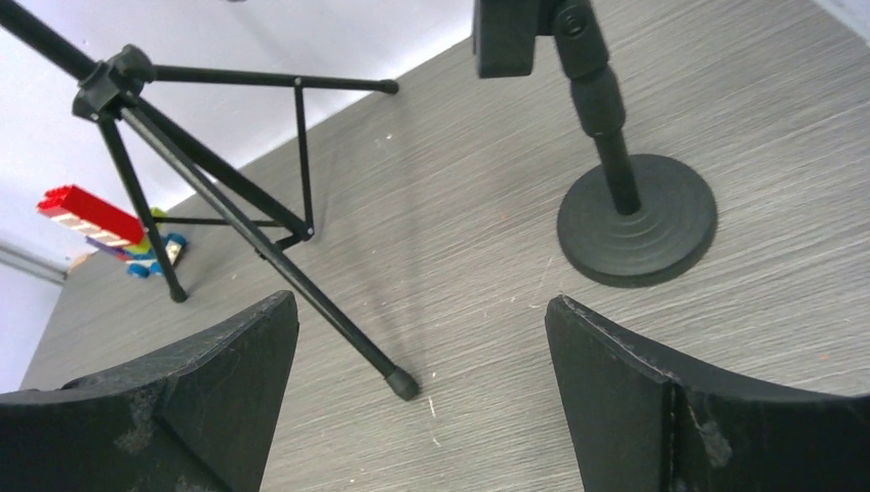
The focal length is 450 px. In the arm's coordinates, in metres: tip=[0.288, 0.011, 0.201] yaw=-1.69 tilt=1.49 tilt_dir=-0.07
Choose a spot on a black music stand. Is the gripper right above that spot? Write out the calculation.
Black music stand: pixel (113, 79)
Spot straight below the gripper: (565, 424)
Error right in the picture ≈ -0.218 m
Error up in the picture ≈ 0.208 m
Picture right, in the arm's axes = (cos(yaw), sin(yaw)) = (cos(-1.69), sin(-1.69)) = (-0.119, -0.993)
Picture up, in the arm's axes = (-sin(yaw), cos(yaw)) = (0.993, -0.119)
Move = error right × picture right + error up × picture up = -0.218 × (-0.119, -0.993) + 0.208 × (0.993, -0.119) = (0.232, 0.192) m
Target = tip + move = (0.288, 0.011) + (0.232, 0.192) = (0.520, 0.203) m
Length of the move = √(0.232² + 0.192²) = 0.301 m
Lined up (within 0.02 m)? 0.301 ≥ 0.02, so no
